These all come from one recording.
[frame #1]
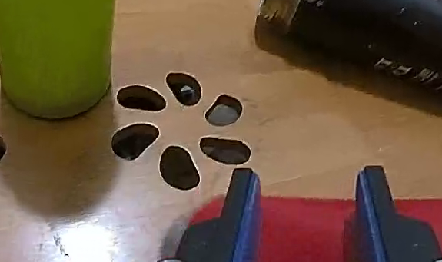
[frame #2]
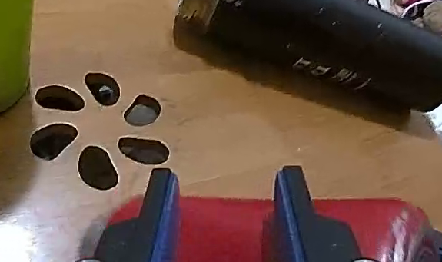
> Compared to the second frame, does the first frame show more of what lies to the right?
no
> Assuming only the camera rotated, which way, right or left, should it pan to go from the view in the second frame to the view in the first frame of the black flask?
left
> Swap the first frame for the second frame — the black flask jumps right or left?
left
